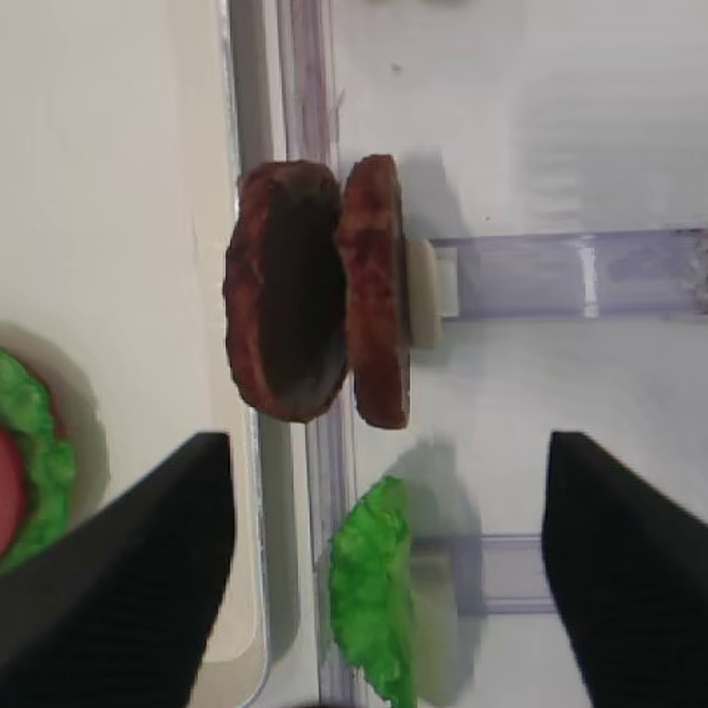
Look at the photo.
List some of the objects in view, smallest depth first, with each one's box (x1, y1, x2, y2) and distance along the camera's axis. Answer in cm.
brown burger patty: [335, 155, 410, 429], 19.9 cm
brown burger patty: [223, 162, 347, 422], 21.4 cm
green lettuce: [329, 476, 417, 708], 29.2 cm

